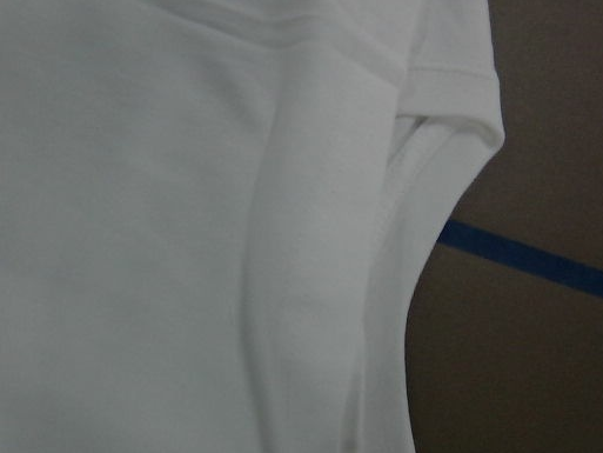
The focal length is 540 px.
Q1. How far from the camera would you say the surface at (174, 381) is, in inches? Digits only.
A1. 6.3

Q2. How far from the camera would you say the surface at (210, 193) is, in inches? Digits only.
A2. 7.0

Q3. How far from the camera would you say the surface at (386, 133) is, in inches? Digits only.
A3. 7.6

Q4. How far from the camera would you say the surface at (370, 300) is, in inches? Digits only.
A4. 7.0

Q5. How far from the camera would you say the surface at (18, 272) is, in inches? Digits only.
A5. 6.3

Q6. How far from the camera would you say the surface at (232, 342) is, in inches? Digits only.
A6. 6.6

